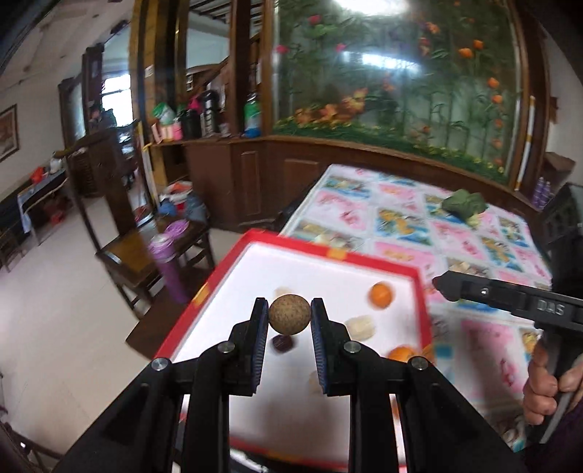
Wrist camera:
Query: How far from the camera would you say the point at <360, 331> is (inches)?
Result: The distance from the camera to the point at <360, 331> is 8.3 in.
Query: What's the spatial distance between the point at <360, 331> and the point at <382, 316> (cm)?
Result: A straight line from the point at <360, 331> to the point at <382, 316> would be 5.9 cm long.
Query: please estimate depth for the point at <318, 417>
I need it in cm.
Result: From the lens, the point at <318, 417> is about 15.7 cm away.
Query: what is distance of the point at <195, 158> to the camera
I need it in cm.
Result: The point at <195, 158> lies at roughly 146.9 cm from the camera.
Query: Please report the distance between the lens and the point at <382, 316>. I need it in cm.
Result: Measured from the camera, the point at <382, 316> is 25.2 cm away.
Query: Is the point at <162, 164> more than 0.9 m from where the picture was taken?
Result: yes
